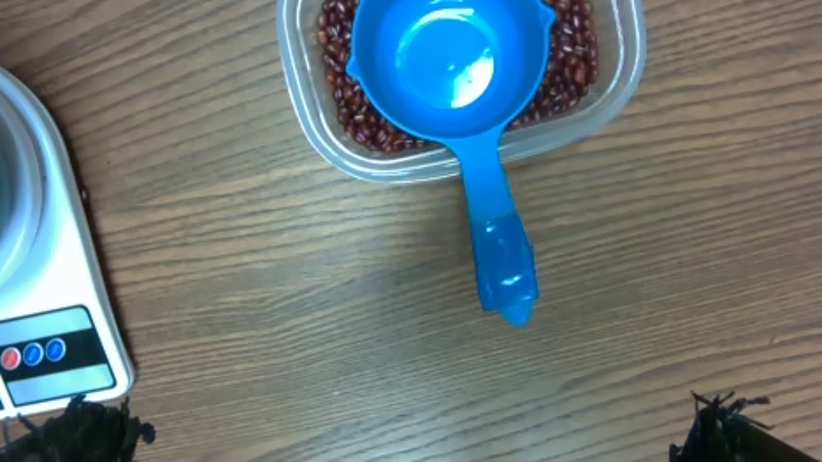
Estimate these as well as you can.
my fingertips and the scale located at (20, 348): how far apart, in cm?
Approximately 33.6 cm.
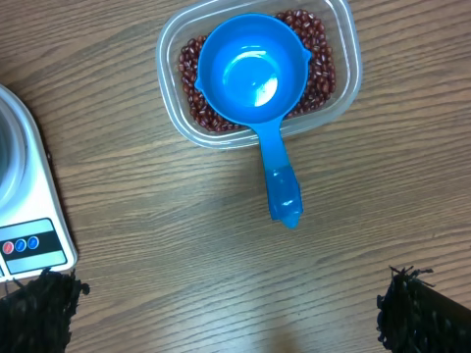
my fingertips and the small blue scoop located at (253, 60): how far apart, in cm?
Approximately 24.4 cm.
